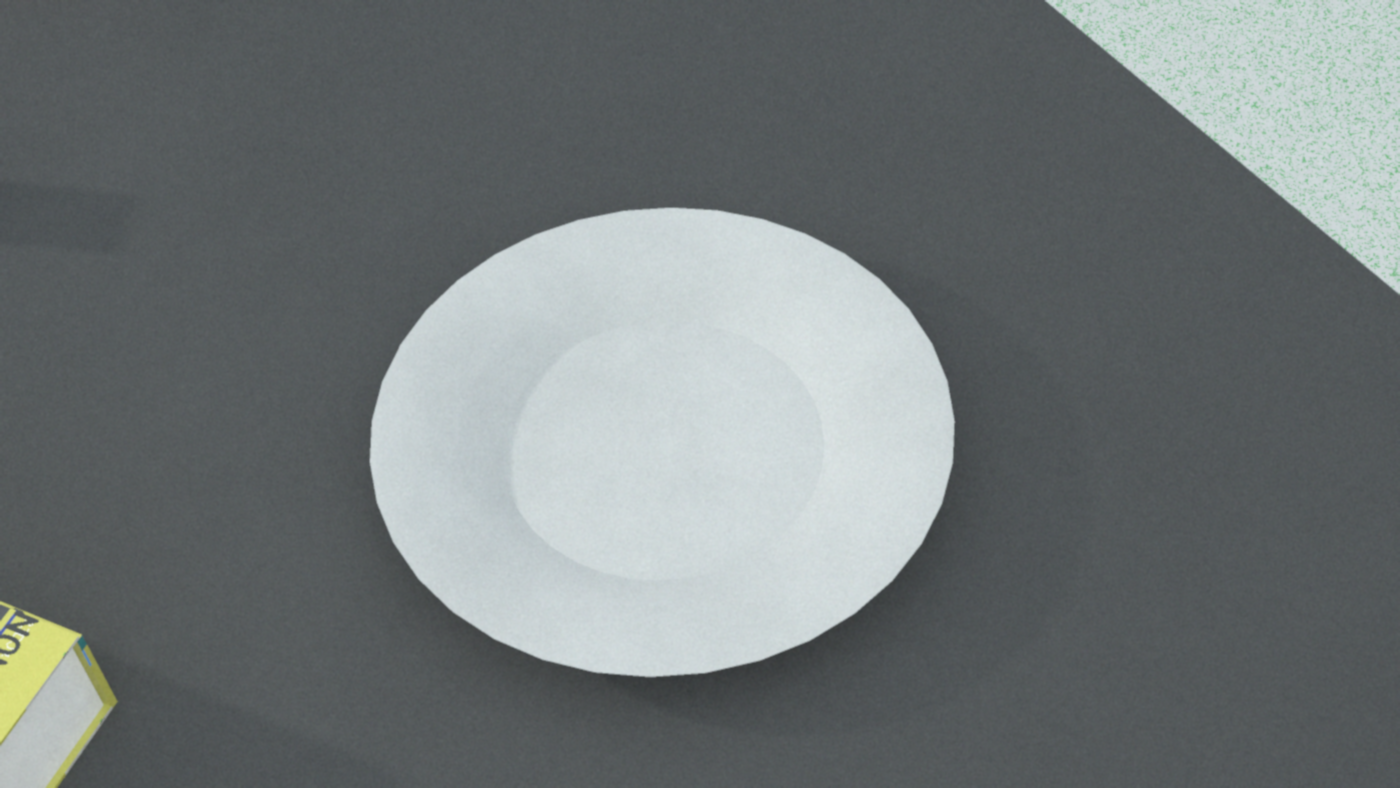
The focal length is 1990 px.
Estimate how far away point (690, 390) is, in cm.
53.5
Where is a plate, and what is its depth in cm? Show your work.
Location: (662, 442)
Edges: (370, 462), (953, 421)
Span in pixels = √((953 - 370)² + (462 - 421)²) = 584 px
Real span ≈ 15.0 cm
Distance = focal length · real span / span in pixels = 1990 · 15.0 / 584 = 51.1 cm
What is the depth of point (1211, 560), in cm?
50.2
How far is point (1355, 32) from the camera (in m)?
1.891
